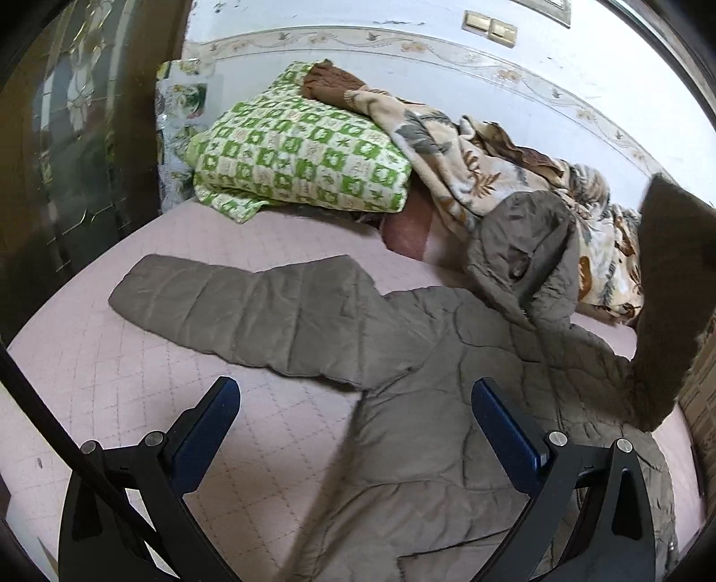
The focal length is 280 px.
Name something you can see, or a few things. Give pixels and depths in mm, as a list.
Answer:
- bed [134, 381]: 220 mm
- padded jacket [425, 430]: 225 mm
- heaped leaf-print blanket [474, 170]: 508 mm
- green checked pillow [295, 161]: 478 mm
- flat sleeve [241, 308]: 321 mm

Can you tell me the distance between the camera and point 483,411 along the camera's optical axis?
96 mm

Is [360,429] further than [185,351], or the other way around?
[185,351]

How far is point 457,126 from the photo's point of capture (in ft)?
2.12

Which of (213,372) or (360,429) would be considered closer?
(360,429)

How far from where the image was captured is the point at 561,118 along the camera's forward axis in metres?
0.56

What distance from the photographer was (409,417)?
0.23 m

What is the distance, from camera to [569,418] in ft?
0.85

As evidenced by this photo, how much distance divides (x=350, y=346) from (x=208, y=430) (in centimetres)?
19.4

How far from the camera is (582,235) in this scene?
0.50 m

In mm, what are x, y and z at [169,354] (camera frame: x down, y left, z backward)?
(64, 217, -263)

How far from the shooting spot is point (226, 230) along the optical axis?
508 mm

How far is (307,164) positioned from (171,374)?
42.2 cm

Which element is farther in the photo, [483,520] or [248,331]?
[248,331]

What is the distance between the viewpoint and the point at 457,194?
0.49 meters

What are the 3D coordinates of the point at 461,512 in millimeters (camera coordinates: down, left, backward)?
(172, -85, -161)

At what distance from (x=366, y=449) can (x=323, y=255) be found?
0.36 meters

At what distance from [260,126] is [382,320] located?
1.630ft
